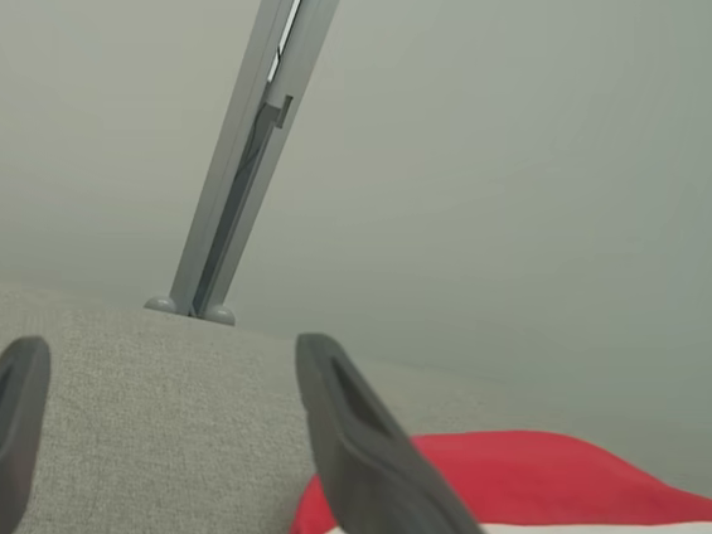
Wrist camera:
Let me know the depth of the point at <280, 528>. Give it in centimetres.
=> Around 28.1 centimetres.
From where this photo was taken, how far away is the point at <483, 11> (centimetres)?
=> Around 70.0 centimetres.
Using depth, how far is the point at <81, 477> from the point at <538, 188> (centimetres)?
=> Around 67.3 centimetres.
